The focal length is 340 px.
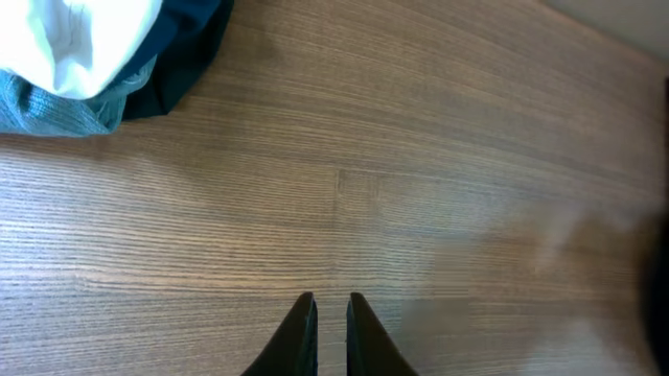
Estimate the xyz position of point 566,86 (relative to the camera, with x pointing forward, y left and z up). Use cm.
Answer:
(43.7, -30.1, 13.4)

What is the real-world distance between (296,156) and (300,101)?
0.047 meters

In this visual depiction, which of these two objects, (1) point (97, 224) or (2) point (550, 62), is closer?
(1) point (97, 224)

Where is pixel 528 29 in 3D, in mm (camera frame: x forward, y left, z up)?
(429, -247, 204)

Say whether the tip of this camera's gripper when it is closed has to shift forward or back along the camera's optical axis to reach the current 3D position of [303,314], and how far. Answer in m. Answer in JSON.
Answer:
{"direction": "back", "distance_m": 0.018}

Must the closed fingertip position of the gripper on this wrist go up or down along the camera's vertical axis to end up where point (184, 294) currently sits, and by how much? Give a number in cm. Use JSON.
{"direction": "down", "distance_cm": 3.4}

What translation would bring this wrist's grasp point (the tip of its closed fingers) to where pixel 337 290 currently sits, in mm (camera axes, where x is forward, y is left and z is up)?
(164, -3, -44)

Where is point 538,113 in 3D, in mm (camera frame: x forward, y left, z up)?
(402, -244, 91)

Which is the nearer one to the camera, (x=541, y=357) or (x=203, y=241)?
(x=203, y=241)

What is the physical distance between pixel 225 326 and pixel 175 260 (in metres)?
0.055

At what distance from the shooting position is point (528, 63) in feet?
1.362

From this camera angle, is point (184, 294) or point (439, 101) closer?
point (184, 294)

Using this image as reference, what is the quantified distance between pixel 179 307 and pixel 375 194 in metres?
0.169

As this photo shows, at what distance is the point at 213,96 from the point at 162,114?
4.6cm

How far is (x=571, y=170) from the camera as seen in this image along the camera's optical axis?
1.331 ft

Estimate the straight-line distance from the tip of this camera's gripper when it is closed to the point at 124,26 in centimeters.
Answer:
12.2

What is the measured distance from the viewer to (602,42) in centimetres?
49.7

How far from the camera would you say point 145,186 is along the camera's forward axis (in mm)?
222

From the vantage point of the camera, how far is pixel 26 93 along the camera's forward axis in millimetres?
147

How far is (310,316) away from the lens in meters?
0.080

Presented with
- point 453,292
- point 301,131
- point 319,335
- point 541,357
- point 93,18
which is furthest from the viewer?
point 541,357

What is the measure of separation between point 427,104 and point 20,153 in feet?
1.034

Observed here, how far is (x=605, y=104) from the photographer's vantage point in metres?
0.467

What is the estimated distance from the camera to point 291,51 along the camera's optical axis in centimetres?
28.6

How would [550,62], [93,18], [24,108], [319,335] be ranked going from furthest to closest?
[550,62], [319,335], [24,108], [93,18]

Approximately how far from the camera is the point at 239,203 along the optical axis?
24.4cm

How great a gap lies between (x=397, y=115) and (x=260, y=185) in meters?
0.146
